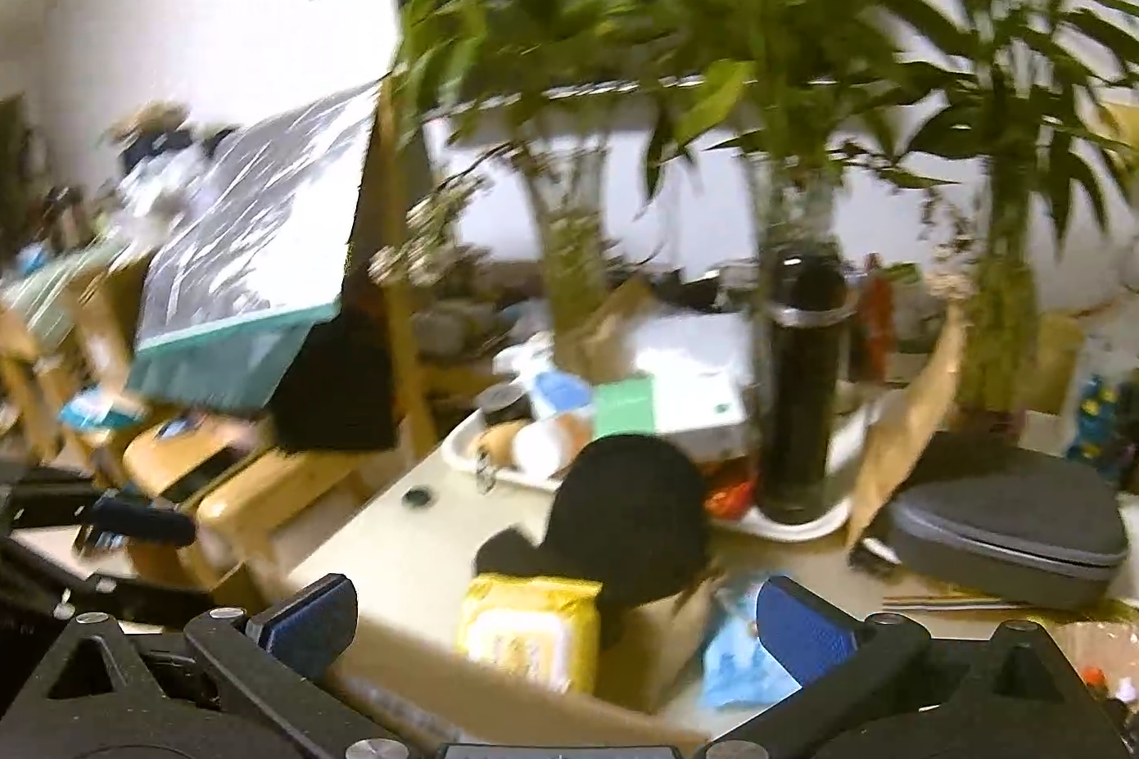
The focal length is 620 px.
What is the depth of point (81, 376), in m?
1.245
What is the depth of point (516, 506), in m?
0.605
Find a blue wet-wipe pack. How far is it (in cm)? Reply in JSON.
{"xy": [743, 675], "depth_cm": 38.6}
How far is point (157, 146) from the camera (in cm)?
149.9
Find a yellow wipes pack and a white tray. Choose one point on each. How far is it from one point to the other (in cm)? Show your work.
Yellow wipes pack: pixel (534, 627), depth ≈ 36.1 cm
White tray: pixel (847, 442), depth ≈ 61.0 cm
Gap across the image ≈ 34.1 cm
Depth gap = 61.0 − 36.1 = 24.9 cm
Total distance = √(gap across the image² + depth gap²) = √(34.1² + 24.9²) = 42.2 cm
